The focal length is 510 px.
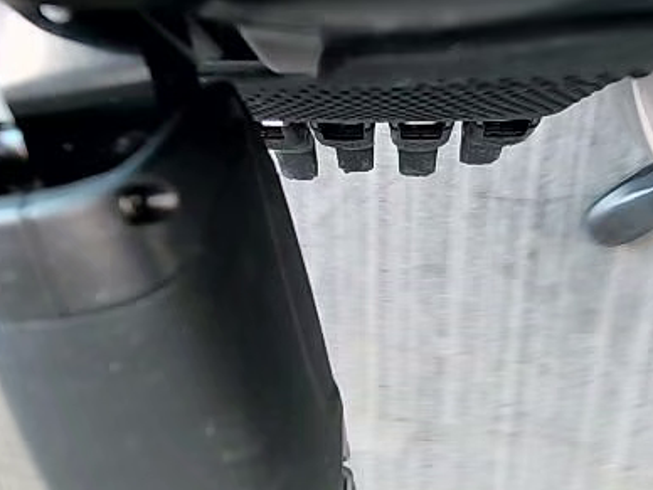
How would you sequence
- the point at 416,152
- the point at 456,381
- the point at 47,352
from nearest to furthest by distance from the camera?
the point at 47,352, the point at 416,152, the point at 456,381

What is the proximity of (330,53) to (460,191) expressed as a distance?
64.0 centimetres

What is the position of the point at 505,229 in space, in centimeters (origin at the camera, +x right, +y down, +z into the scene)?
(24.2, -2.0, 66.5)

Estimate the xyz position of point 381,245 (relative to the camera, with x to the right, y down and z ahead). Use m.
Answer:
(0.080, 0.001, 0.733)

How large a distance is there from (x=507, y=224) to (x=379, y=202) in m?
0.178

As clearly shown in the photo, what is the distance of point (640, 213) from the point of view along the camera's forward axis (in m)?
0.566

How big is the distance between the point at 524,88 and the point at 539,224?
0.627 metres

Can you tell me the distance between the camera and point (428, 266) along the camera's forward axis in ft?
2.360

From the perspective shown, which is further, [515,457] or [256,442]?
[515,457]

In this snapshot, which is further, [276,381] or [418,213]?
[418,213]

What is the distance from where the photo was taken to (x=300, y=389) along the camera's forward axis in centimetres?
6.8

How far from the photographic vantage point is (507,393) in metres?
0.742

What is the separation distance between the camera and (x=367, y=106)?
3.36 inches

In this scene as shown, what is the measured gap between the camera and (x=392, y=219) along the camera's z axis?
71.6cm

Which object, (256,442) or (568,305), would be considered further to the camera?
(568,305)

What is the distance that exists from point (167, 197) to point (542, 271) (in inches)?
27.21

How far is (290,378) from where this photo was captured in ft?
0.216

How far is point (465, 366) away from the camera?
2.460 feet

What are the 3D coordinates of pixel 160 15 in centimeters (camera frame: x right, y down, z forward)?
(-1.6, -2.2, 5.3)

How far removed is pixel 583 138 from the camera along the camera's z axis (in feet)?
1.956

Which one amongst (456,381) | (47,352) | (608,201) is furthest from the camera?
(456,381)

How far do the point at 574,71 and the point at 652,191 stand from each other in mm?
606

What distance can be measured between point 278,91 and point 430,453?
2.784ft
